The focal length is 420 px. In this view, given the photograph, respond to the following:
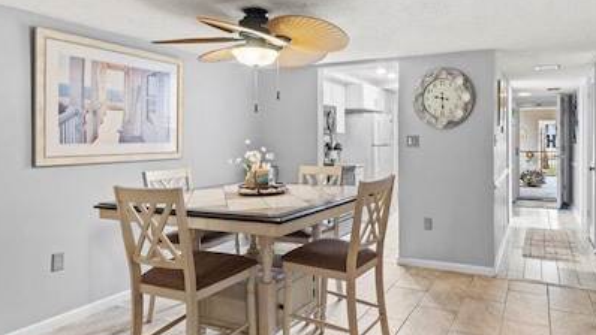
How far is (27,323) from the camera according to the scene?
309 cm

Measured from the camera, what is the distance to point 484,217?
3692 millimetres

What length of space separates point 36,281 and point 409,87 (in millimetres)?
3362

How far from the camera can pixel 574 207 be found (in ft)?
21.4

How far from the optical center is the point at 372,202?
90.5 inches

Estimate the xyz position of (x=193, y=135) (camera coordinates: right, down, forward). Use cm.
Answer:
(-96, -32, 419)

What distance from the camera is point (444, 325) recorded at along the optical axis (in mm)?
2782

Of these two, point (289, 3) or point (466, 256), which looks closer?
point (289, 3)

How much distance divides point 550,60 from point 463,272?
93.9 inches

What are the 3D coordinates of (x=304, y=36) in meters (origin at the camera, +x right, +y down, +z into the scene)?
(0.05, -0.75, 2.35)

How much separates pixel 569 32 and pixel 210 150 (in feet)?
11.2

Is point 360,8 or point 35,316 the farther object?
point 35,316

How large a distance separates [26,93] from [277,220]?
2024 mm

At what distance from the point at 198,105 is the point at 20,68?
4.92 ft

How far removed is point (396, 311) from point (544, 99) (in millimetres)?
7007

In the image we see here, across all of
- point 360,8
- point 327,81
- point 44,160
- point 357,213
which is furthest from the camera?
point 327,81

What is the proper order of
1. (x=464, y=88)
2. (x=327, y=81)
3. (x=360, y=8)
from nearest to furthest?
(x=360, y=8) < (x=464, y=88) < (x=327, y=81)

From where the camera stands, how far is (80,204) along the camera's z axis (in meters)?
3.35

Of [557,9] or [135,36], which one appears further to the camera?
[135,36]

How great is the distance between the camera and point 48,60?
3.07m

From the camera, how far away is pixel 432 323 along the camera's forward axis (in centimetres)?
282

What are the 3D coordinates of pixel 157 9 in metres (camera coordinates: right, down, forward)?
(-0.88, -1.02, 2.80)

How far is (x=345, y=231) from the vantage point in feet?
17.4
